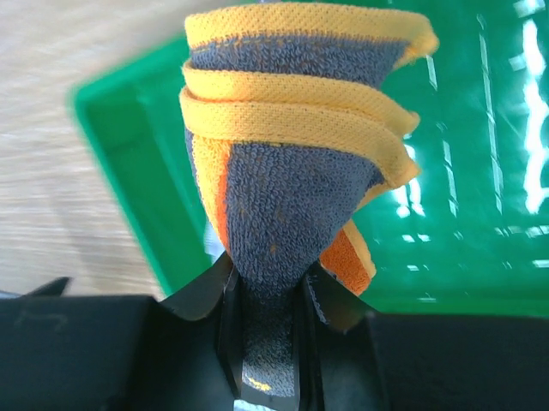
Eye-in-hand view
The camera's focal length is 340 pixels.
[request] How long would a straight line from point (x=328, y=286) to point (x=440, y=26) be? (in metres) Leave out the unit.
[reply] 0.175
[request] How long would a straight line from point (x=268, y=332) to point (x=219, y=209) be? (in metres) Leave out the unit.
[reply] 0.041
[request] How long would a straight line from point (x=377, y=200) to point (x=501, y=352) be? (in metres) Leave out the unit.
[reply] 0.223
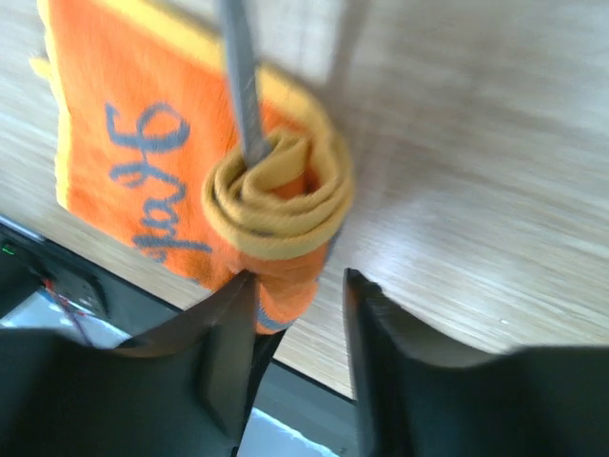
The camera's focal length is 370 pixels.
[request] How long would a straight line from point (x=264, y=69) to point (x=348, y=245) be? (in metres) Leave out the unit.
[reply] 0.086
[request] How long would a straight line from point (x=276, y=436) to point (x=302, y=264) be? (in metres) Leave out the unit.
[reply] 0.355
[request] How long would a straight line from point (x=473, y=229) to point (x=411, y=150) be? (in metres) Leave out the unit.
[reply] 0.040
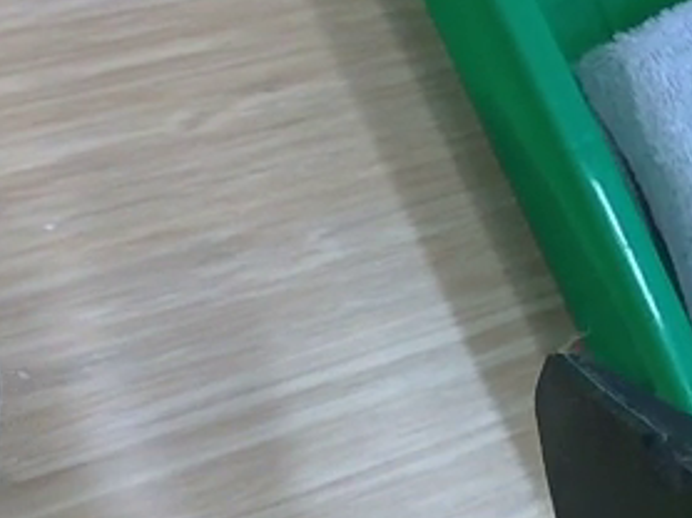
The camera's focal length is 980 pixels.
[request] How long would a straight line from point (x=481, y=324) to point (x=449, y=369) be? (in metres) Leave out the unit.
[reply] 0.018
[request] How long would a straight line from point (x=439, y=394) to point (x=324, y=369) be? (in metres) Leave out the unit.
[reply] 0.037
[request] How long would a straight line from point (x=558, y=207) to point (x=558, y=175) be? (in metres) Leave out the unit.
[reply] 0.017
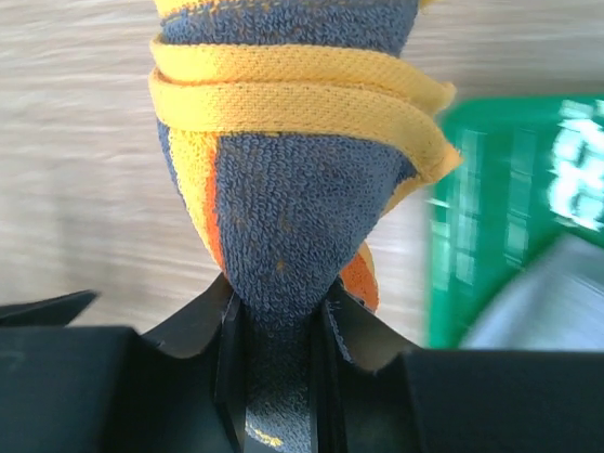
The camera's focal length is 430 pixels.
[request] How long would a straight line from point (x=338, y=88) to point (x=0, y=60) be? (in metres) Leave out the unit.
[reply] 0.401
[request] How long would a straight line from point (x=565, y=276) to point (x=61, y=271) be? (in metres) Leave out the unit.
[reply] 0.426
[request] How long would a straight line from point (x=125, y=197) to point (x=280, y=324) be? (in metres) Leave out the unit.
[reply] 0.299
